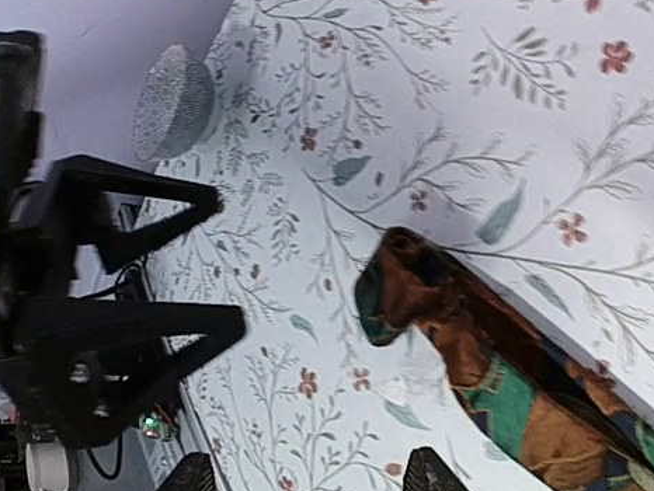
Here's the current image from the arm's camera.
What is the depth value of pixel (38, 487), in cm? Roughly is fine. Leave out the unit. 64
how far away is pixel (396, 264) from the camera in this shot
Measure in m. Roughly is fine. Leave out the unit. 0.20
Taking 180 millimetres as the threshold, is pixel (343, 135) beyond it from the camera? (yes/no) Yes
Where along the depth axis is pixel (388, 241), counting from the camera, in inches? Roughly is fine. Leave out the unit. 9
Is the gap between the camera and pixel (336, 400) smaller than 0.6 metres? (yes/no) Yes
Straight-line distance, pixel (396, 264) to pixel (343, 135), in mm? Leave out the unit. 125
